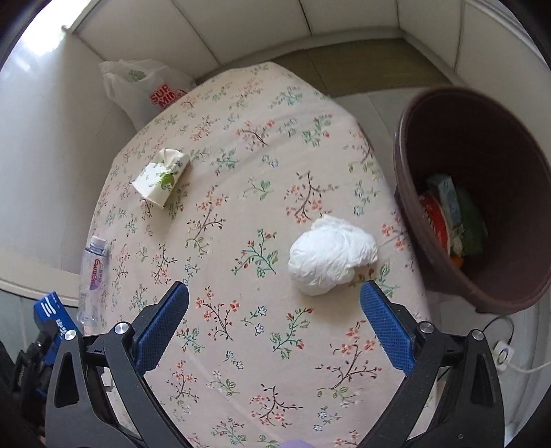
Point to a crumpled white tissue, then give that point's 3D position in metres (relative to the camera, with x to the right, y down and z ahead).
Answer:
[330,254], at (0.040, 0.022, 0.151)

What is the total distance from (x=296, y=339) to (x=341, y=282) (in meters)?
0.069

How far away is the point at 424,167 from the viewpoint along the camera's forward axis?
10.56 inches

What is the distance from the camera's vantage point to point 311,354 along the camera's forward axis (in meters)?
0.160

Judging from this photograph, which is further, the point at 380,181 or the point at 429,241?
the point at 380,181

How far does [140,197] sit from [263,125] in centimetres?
23.8

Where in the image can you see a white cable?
(527, 371)

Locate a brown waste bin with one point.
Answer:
(482,296)

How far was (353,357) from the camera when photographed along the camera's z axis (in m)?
0.147

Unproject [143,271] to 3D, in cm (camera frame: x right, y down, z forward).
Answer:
(-19.3, 6.8, 26.0)

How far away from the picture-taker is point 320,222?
190 mm

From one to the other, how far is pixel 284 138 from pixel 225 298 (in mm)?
191

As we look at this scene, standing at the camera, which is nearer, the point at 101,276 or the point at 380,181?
the point at 380,181

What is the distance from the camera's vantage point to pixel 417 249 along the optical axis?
165 mm

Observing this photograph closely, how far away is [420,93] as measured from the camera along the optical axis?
0.161 metres

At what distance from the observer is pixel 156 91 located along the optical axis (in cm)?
58.1

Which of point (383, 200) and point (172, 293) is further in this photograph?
point (383, 200)

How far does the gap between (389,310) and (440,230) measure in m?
0.314

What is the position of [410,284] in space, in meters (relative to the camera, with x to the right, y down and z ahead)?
(0.115, 0.051, 0.150)

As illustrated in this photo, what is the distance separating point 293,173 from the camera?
0.720 feet
